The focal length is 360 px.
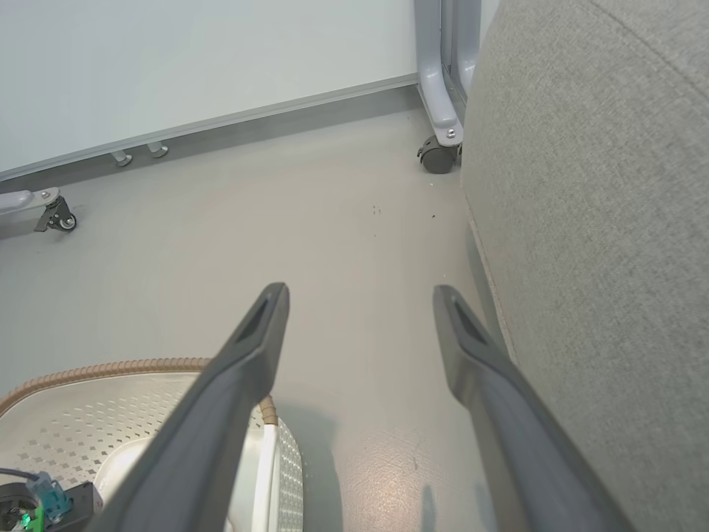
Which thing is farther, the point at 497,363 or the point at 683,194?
the point at 683,194

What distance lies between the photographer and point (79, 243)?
2.200 ft

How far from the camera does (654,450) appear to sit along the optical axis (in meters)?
0.138

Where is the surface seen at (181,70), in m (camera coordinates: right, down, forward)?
(-0.303, -0.342, 0.615)

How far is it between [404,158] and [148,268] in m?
0.477

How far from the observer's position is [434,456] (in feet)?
1.212

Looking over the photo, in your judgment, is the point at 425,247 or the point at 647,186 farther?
the point at 425,247

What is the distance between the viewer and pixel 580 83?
0.187m

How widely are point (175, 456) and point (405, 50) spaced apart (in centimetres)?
71.0

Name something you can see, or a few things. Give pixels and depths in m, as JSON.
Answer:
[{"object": "grey upholstered couch", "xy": [651, 295], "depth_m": 0.140}]

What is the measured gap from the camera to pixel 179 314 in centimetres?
53.1

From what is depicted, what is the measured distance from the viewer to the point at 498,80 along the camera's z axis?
10.52 inches

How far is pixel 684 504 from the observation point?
0.408 ft

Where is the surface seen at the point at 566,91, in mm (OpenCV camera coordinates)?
(115, -95, 196)

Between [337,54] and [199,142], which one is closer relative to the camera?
[337,54]

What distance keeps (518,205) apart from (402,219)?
319 mm

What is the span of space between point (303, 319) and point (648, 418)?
394mm

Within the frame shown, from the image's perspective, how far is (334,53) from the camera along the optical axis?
62.0 cm
